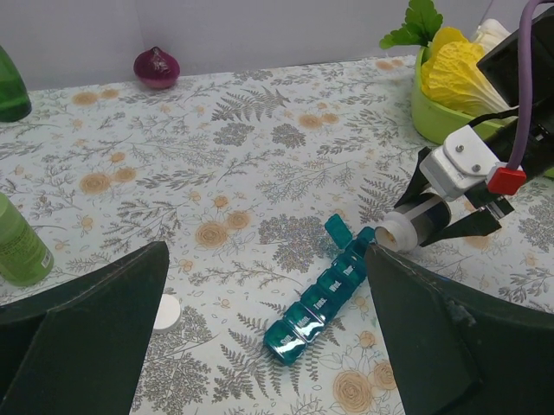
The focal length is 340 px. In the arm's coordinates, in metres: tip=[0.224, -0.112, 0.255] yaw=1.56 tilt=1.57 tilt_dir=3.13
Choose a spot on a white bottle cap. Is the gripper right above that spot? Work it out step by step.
White bottle cap: at (167, 312)
Where the gripper would land: (237, 383)
Error right in the picture ≈ -0.078 m
Error up in the picture ≈ 0.063 m
Picture right, in the arm's axes = (cos(yaw), sin(yaw)) = (cos(1.56), sin(1.56)) = (0.011, 1.000)
Picture up, in the arm's axes = (-sin(yaw), cos(yaw)) = (-1.000, 0.011)
Move = error right × picture right + error up × picture up = -0.078 × (0.011, 1.000) + 0.063 × (-1.000, 0.011) = (-0.064, -0.077) m
Target = tip + move = (0.224, -0.112) + (-0.064, -0.077) = (0.160, -0.189) m
Length of the move = √((-0.064)² + (-0.077)²) = 0.100 m
Lined up (within 0.02 m)? 0.100 ≥ 0.02, so no
